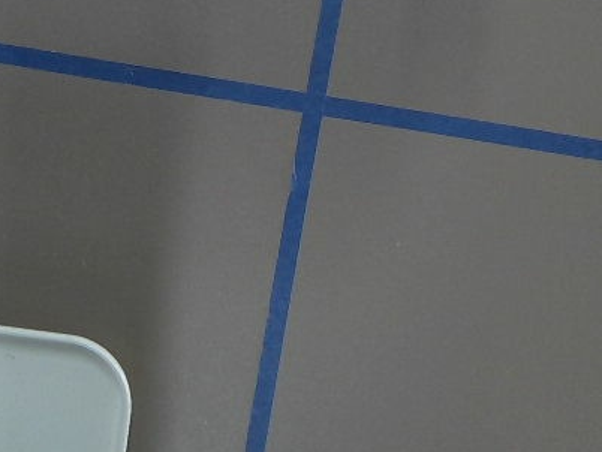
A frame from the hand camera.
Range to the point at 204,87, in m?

approximately 0.341 meters

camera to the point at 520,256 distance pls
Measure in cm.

approximately 36.6 centimeters

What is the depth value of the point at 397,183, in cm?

approximately 35.6 centimeters

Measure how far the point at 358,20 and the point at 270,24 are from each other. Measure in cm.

approximately 4.4 centimeters

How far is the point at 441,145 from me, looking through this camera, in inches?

approximately 14.0 inches

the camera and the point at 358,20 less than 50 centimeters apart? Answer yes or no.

yes

